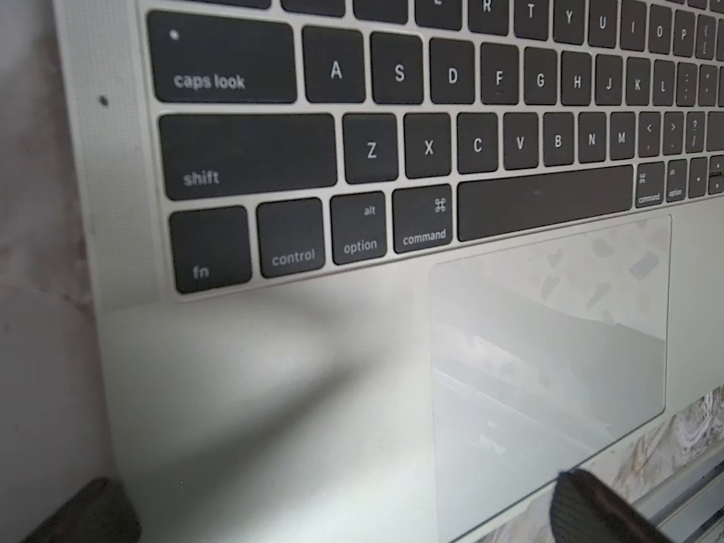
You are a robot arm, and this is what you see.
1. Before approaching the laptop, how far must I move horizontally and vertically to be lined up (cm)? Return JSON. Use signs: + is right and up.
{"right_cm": 1.9, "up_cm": 7.9}
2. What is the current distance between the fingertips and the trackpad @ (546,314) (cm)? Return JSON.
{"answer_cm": 10.2}
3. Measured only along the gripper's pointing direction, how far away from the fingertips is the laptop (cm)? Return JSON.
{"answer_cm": 6.7}
